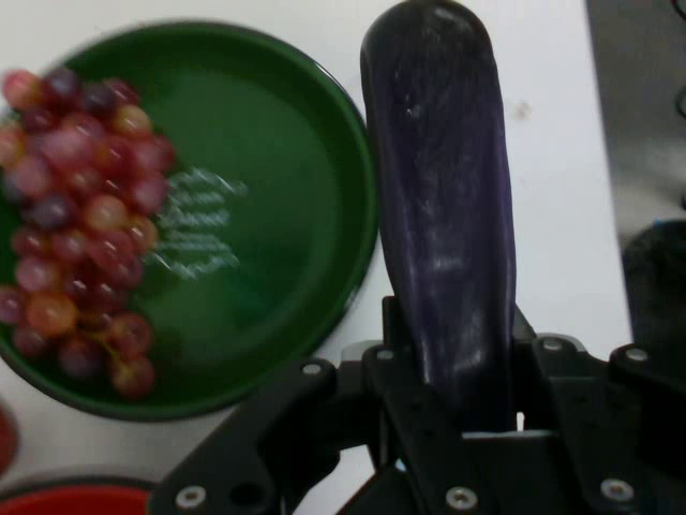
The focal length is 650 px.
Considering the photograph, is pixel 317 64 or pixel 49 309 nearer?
pixel 49 309

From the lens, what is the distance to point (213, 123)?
37.5cm

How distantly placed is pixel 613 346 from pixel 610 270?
40 mm

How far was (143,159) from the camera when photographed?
334mm

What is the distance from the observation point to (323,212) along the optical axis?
0.359 metres

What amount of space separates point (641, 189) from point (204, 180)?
30.50 inches

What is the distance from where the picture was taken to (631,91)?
0.991 m

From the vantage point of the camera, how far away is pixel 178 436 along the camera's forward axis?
33.8 centimetres

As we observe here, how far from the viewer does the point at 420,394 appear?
12.6cm

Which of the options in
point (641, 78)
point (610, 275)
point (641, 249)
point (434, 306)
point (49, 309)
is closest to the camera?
point (434, 306)

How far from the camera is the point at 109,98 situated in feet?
1.096

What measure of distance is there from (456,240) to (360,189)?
0.177m

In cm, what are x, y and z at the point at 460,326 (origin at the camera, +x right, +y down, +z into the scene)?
(3.0, 1.8, 16.6)

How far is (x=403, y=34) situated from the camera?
17.3cm

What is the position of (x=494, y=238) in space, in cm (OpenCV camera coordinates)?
(3.9, -0.5, 17.0)

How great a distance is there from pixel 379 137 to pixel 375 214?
0.502 ft

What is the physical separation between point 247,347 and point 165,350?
4.4 cm

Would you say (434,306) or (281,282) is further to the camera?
(281,282)

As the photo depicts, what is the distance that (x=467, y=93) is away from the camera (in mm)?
171

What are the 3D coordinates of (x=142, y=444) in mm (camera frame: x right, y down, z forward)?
(-104, 97, 338)

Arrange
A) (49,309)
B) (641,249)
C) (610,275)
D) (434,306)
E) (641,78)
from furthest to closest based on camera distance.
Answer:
(641,78)
(641,249)
(610,275)
(49,309)
(434,306)

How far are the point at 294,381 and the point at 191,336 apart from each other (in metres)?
0.218

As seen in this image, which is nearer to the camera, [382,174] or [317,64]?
[382,174]
